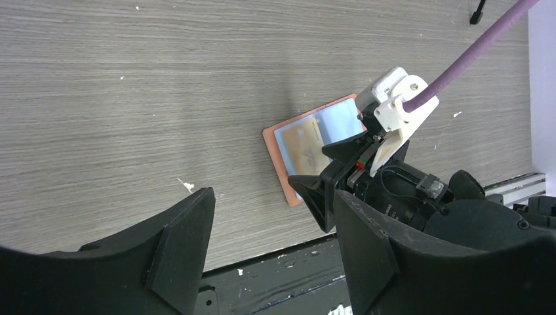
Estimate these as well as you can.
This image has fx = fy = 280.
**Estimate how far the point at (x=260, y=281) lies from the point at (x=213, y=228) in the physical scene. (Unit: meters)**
0.093 meters.

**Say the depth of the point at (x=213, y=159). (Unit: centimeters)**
32.1 centimeters.

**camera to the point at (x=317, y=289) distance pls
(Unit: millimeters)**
387 millimeters.

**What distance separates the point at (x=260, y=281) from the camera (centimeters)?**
35.0 centimeters.

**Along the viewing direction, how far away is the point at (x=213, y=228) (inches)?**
12.7 inches.

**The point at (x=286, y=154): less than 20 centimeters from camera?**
No.

